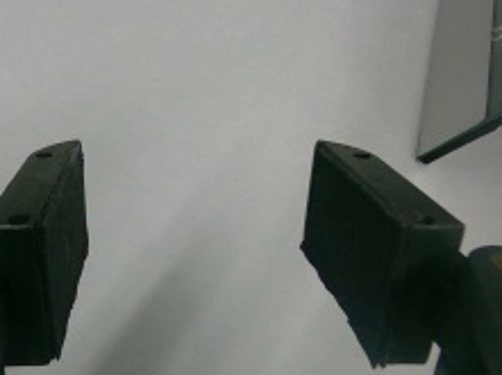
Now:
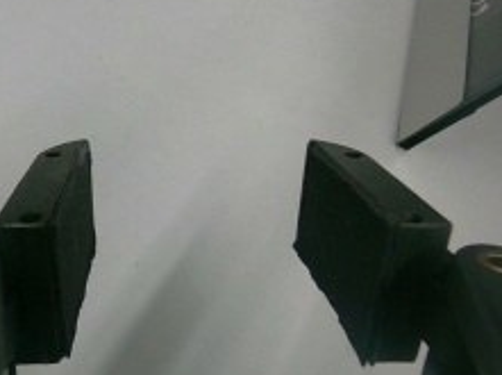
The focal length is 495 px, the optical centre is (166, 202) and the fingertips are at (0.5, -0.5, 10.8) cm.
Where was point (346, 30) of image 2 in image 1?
[369, 49]
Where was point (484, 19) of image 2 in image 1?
out of view
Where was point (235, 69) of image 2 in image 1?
[259, 79]
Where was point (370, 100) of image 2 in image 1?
[391, 115]
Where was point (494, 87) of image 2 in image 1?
out of view
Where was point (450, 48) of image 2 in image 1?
[473, 69]
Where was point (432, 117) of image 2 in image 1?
[453, 133]
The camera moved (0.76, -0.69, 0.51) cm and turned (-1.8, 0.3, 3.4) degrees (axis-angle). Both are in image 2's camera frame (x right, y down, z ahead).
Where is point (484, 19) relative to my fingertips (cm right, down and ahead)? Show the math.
In image 1: out of view, so can't triangulate
Depth by eye ≈ 16.6 cm
Right of the camera = (x − centre x) × depth ÷ focal length = (484 − 166) × 16.6 ÷ 495 = 10.7 cm
Down from the camera = (y − centre y) × depth ÷ focal length = (19 − 202) × 16.6 ÷ 495 = -6.1 cm
Offset = (right, down, depth) − fingertips = (10.7, -6.1, 16.6) − (0.5, -0.5, 10.8) = (10.2, -5.6, 5.8) cm
If I closed now, would that point be between the fingertips? no
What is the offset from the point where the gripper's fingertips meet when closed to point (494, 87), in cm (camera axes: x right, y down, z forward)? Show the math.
In image 1: out of view, so can't triangulate
Depth by eye ≈ 14.4 cm
Right of the camera = (x − centre x) × depth ÷ focal length = (494 − 166) × 14.4 ÷ 495 = 9.5 cm
Down from the camera = (y − centre y) × depth ÷ focal length = (87 − 202) × 14.4 ÷ 495 = -3.3 cm
Offset = (right, down, depth) − fingertips = (9.5, -3.3, 14.4) − (0.5, -0.5, 10.8) = (9.0, -2.8, 3.6) cm
If I closed now, would that point be between the fingertips? no
